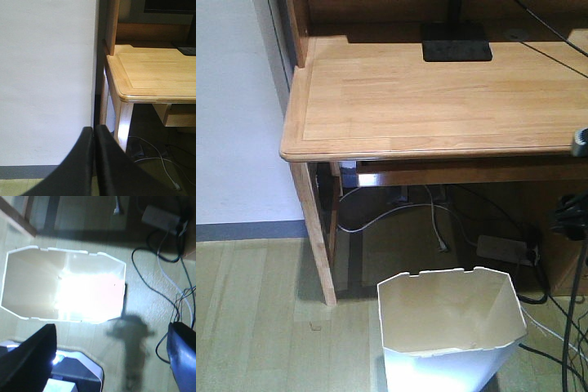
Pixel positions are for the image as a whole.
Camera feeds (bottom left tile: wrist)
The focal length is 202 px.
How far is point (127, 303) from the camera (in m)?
0.969
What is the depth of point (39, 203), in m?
1.038
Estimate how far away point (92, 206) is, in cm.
102.1
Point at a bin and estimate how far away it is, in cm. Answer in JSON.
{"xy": [33, 277], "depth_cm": 72.5}
